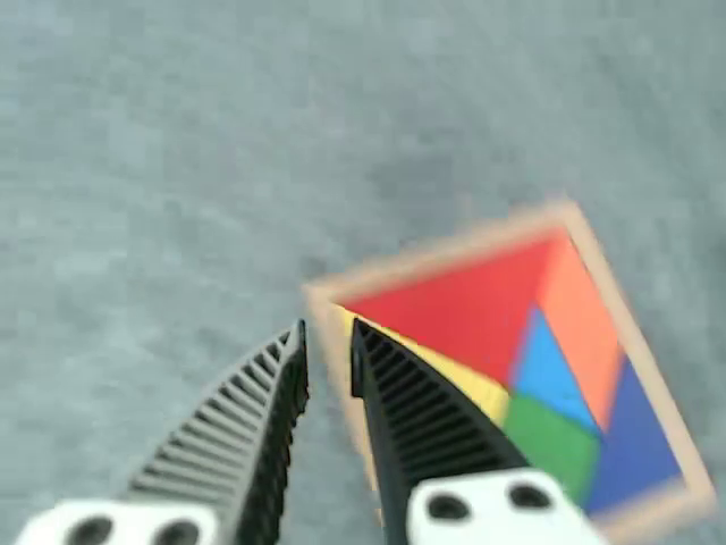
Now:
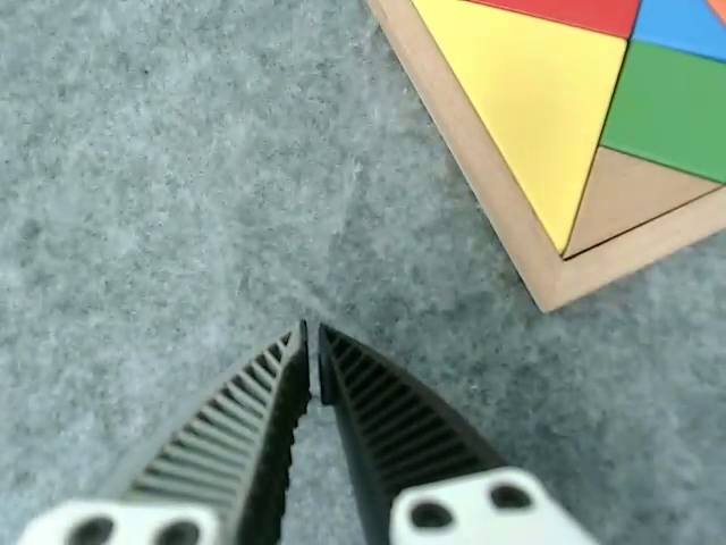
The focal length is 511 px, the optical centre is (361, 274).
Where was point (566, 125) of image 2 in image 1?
hidden
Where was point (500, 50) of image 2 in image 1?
hidden
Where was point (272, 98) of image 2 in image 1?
[210, 378]
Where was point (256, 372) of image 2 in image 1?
on the gripper
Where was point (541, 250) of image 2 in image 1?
out of view
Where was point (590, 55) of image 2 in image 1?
[477, 396]
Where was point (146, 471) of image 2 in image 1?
on the gripper
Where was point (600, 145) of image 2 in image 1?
hidden
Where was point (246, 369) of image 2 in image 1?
on the gripper
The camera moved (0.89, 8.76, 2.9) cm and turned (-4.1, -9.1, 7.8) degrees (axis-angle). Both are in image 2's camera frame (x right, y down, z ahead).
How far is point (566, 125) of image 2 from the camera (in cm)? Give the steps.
Match in image 1: hidden, so can't triangulate
Estimated depth ≈ 14.8 cm
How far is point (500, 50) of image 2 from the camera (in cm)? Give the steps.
Match in image 1: hidden, so can't triangulate
Estimated depth ≈ 15.5 cm
